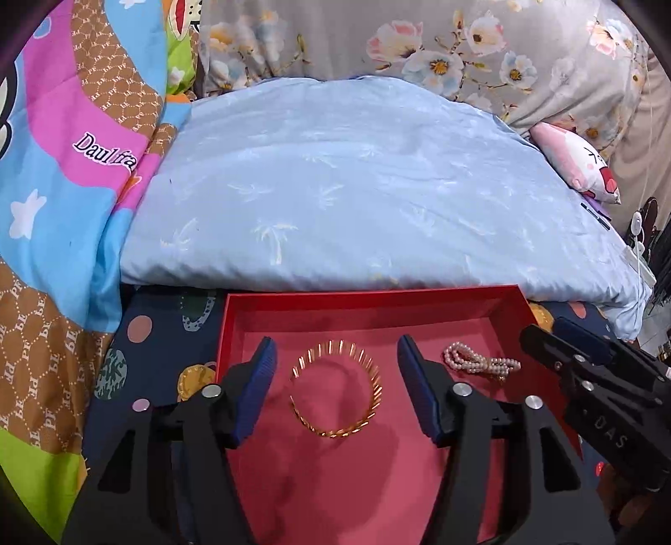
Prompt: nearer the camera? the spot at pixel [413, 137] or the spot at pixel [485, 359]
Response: The spot at pixel [485, 359] is in front.

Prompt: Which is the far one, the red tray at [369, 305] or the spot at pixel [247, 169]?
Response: My answer is the spot at pixel [247, 169].

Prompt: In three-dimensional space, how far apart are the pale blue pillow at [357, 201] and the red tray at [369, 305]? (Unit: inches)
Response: Roughly 5.0 in.

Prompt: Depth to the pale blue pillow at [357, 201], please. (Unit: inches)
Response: Depth: 10.2 in.

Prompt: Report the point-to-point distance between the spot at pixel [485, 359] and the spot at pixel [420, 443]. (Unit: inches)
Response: 3.4 in

